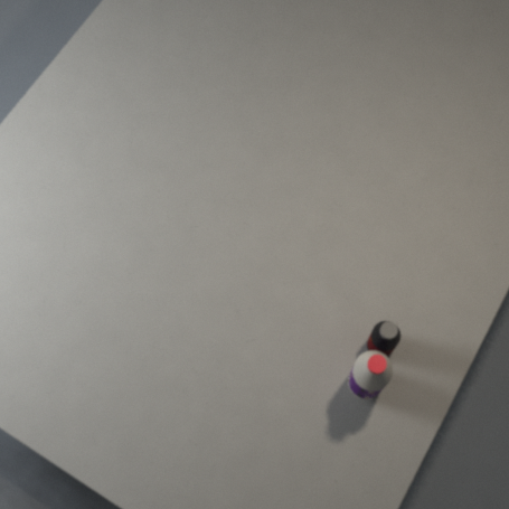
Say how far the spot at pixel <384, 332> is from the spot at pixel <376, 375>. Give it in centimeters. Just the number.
9.4
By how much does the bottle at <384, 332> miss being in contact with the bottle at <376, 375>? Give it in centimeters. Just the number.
1.7
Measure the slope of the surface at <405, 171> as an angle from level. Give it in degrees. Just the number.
0
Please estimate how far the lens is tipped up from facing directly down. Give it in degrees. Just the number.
19
